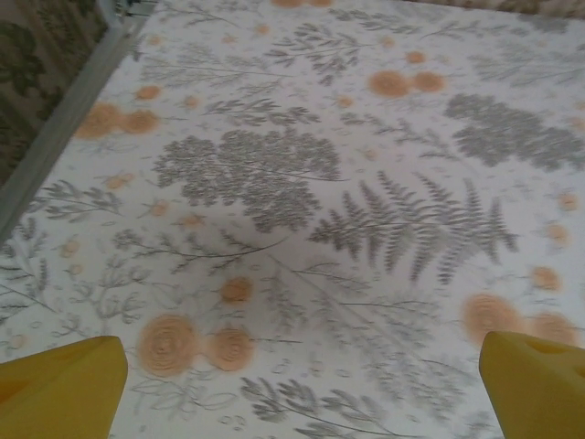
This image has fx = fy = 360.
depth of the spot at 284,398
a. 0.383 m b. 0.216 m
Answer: b
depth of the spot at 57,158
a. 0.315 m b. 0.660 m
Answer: a
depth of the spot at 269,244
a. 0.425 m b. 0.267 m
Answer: b
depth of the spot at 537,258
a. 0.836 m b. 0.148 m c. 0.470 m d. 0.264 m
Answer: d
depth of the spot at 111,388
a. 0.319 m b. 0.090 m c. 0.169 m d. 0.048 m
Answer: b
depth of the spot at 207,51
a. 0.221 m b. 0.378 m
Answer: b
